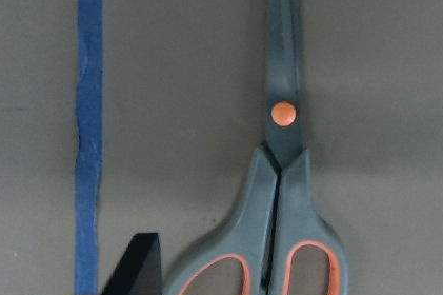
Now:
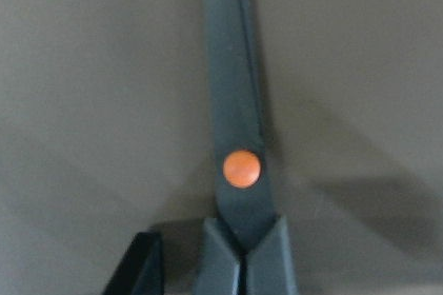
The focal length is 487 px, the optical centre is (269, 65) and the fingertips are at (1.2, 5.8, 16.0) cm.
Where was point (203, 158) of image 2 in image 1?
[257, 104]
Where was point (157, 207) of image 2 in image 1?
[223, 134]
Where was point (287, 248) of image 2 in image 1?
[308, 168]
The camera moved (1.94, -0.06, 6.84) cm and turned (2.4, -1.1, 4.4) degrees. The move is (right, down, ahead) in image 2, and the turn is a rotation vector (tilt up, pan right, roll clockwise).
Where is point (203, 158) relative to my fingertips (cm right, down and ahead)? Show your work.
Match in image 1: (257, 104)
Lens distortion: small
With the camera's turn undone = (257, 104) rotated by (-2.4, 1.1, -4.4) degrees = (270, 125)
Disparity in x = 270 − 203 = 67 px
Pixels from centre = 270 − 269 = 1 px
Depth = (focal length × move right − pixels from centre × move ahead) / disparity = (487 × 1.94 − 1 × 6.84) / 67 = (944.78 − 6.84) / 67 = 937.94 / 67 = 14.0 cm
Right of the camera = (x − centre x) × depth / focal length = (203 − 269) × 14.0 / 487 = -1.9 cm
Down from the camera = (y − centre y) × depth / focal length = (158 − 65) × 14.0 / 487 = 2.7 cm
Offset = (right, down, depth) − fingertips = (-1.9, 2.7, 14.0) − (1.2, 5.8, 16.0) = (-3.1, -3.1, -2.0) cm
Between the fingers? no
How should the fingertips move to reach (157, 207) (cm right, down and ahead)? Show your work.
Match in image 1: (223, 134)
Lens distortion: small
With the camera's turn undone = (223, 134) rotated by (-2.4, 1.1, -4.4) degrees = (238, 158)
Disparity in x = 238 − 157 = 81 px
Pixels from centre = 238 − 269 = -31 px
Depth = (focal length × move right − pixels from centre × move ahead) / disparity = (487 × 1.94 − (-31) × 6.84) / 81 = (944.78 − (-212.04)) / 81 = 1156.82 / 81 = 14.3 cm
Right of the camera = (x − centre x) × depth / focal length = (157 − 269) × 14.3 / 487 = -3.3 cm
Down from the camera = (y − centre y) × depth / focal length = (207 − 65) × 14.3 / 487 = 4.2 cm
Offset = (right, down, depth) − fingertips = (-3.3, 4.2, 14.3) − (1.2, 5.8, 16.0) = (-4.5, -1.6, -1.7) cm
Between the fingers? no
